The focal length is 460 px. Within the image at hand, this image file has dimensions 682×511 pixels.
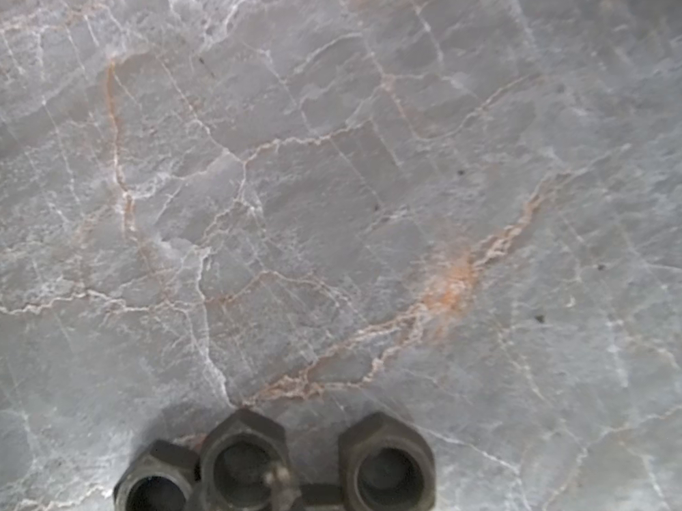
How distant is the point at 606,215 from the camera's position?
127mm

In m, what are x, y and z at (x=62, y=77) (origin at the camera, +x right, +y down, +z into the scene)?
(-0.073, -0.044, 0.108)

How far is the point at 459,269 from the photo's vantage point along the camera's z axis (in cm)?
12.3

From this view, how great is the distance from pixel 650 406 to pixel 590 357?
0.70 inches

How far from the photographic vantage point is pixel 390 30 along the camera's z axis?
0.391 ft

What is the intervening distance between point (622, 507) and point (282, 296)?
9.5 centimetres

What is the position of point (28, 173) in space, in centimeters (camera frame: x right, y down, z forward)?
(-8.2, -2.0, 10.8)

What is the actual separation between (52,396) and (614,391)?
141 mm

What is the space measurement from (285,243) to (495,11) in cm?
7.3

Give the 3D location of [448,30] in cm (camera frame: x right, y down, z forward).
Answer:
(2.5, -5.2, 12.1)

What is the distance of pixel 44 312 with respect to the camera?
11.0 cm

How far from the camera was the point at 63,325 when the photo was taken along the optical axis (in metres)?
0.11

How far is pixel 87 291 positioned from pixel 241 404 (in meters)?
0.05

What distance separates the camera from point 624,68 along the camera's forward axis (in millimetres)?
127

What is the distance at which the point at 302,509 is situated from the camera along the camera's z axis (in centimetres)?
8.6

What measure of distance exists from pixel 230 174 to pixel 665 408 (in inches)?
4.62

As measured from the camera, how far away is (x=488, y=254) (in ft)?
0.41

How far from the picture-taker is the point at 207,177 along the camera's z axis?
4.50 inches
